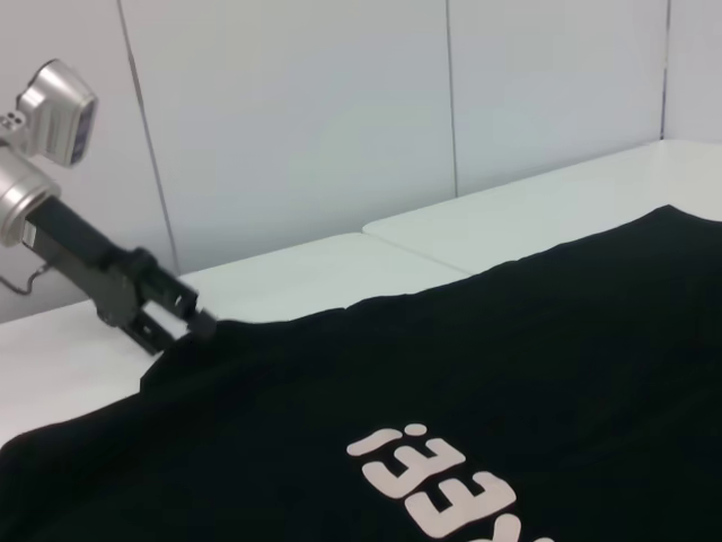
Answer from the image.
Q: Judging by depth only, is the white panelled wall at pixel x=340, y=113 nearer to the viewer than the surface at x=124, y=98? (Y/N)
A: N.
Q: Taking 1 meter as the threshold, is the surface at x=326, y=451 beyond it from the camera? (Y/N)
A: N.
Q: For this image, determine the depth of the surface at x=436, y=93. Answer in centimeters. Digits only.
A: 89.9
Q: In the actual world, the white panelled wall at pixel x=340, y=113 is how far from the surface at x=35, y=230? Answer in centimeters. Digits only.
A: 42.0
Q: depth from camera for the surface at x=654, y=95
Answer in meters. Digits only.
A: 1.066
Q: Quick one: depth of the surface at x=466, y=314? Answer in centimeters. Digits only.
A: 56.9
